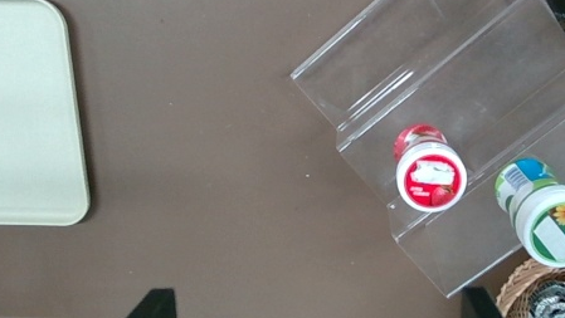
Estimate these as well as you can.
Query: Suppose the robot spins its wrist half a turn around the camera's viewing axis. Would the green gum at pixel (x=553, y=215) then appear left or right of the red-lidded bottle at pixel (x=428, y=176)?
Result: left
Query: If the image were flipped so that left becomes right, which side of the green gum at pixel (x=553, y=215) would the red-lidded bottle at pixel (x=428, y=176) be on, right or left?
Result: right
